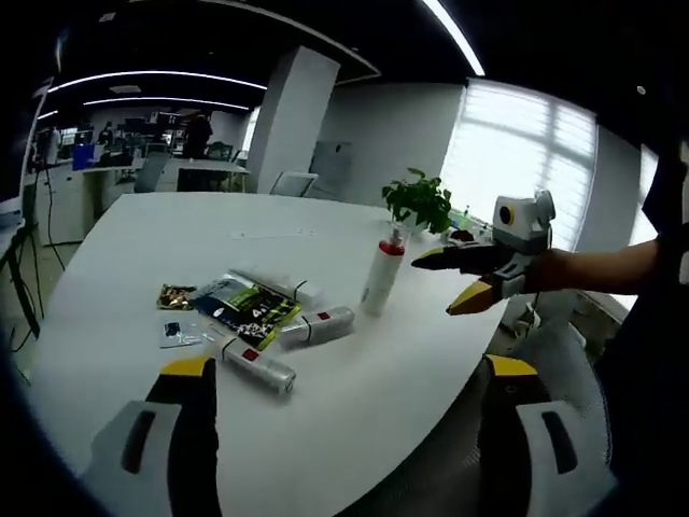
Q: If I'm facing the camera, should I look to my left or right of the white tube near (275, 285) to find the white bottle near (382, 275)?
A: left
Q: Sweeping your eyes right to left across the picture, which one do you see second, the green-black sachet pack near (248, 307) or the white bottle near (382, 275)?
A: the green-black sachet pack
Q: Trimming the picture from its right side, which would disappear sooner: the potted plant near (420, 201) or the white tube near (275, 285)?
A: the potted plant
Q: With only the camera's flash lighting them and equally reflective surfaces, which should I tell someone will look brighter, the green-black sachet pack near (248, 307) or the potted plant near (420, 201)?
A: the green-black sachet pack
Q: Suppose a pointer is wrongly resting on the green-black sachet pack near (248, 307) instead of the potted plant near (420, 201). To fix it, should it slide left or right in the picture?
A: right
